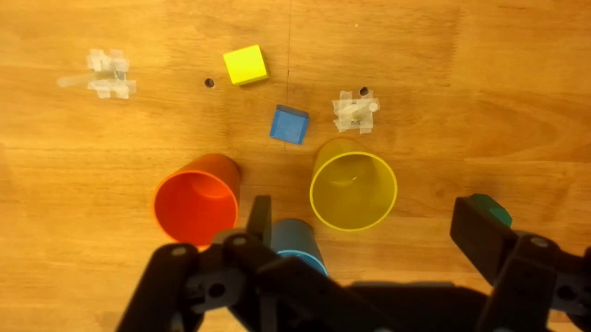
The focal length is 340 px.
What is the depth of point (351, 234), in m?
0.41
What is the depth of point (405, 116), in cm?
36.5
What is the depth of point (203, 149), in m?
0.38
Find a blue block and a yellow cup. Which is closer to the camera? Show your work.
Blue block: pixel (290, 124), depth: about 33.7 cm
Yellow cup: pixel (353, 192), depth: about 37.1 cm
Comparison: 33.7 < 37.1
Closer to the camera: blue block
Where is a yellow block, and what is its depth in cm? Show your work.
Position in the image: (245, 64)
Opposite edges: (227, 71), (263, 60)
Size in pixels = sqrt((263 - 227)^2 + (71 - 60)^2) = 38 px
Real size: about 3.5 cm
Distance from the camera = focal length * real size / size in pixels = 340 * 3.5 / 38 = 31.3 cm
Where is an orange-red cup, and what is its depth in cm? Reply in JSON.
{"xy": [195, 207], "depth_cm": 36.8}
